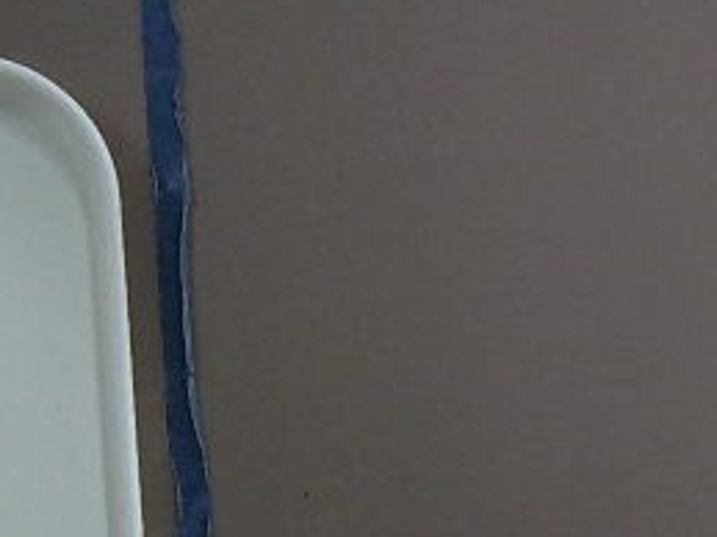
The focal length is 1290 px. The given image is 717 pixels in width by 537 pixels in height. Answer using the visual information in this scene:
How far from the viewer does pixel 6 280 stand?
333 millimetres

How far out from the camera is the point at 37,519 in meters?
0.332

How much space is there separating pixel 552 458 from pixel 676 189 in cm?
7.8

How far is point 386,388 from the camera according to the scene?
0.333 metres

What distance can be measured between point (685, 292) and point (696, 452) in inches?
1.69

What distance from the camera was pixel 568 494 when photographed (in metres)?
0.332

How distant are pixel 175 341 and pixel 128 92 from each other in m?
0.063

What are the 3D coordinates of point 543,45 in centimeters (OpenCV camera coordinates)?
(4.8, -5.7, 33.2)

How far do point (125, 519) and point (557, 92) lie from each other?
0.154m

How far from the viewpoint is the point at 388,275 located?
333mm

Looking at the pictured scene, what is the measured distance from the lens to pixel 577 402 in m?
0.332

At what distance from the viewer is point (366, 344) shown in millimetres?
333

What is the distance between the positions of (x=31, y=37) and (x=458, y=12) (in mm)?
105

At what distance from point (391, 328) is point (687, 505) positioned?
0.300 ft

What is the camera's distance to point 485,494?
33.2cm

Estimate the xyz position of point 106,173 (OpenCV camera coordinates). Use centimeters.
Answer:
(-6.0, -2.3, 32.5)

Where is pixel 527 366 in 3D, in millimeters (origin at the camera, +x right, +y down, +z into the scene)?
(44, 25, 332)

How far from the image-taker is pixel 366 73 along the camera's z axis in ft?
1.094
